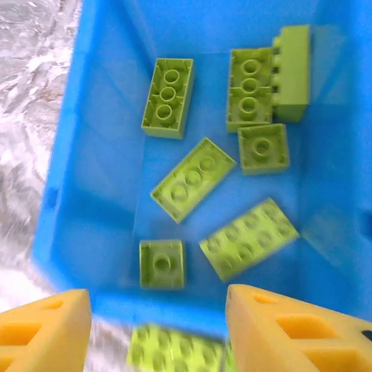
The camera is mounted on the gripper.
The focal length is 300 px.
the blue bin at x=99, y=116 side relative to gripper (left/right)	left
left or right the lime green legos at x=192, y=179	right
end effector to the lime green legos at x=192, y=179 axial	14.7 cm
